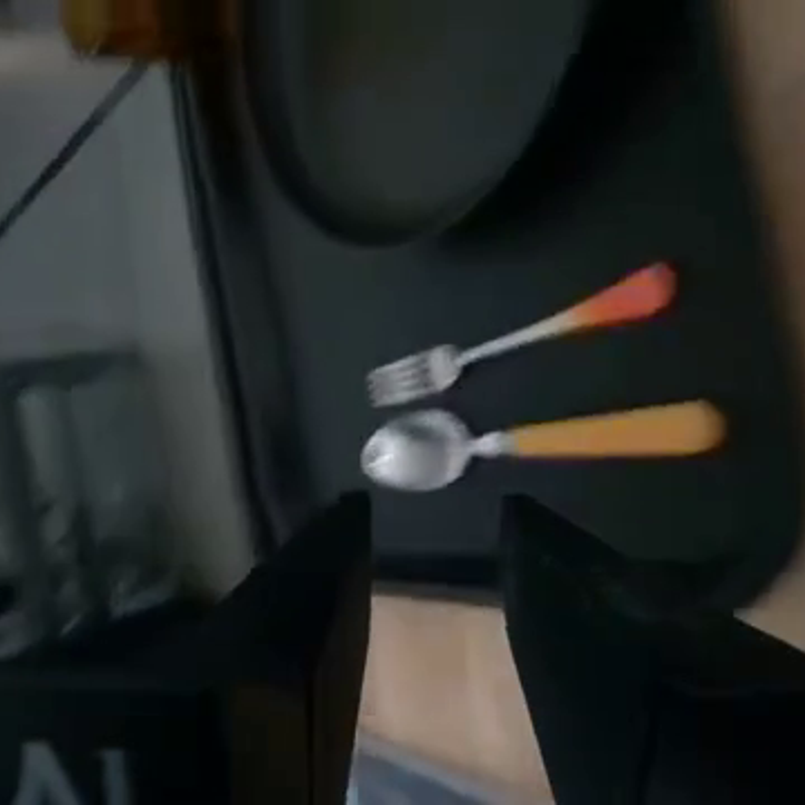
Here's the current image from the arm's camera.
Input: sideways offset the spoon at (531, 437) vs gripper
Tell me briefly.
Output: From here, 0.059 metres right.
